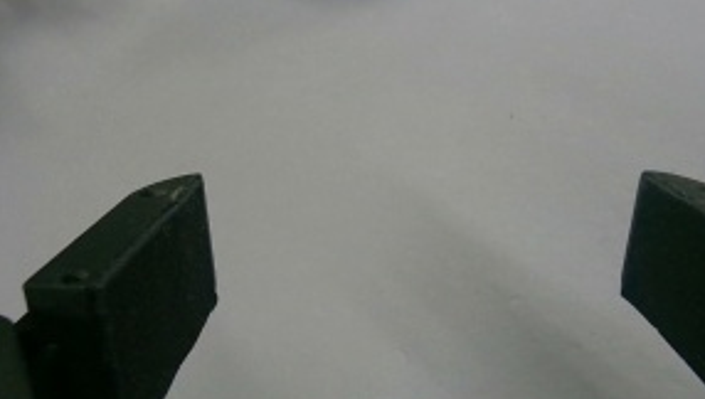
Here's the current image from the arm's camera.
> In the actual world, pixel (40, 72) is how far from pixel (151, 333)? I need it in cm. Format: JSON
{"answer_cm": 27.6}
> Please estimate how far pixel (624, 16) lies from pixel (351, 286). I need it in cm. Format: JSON
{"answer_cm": 13.5}
> What's the camera's distance to pixel (151, 333)? I need it in cm. Format: JSON
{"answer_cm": 7.9}
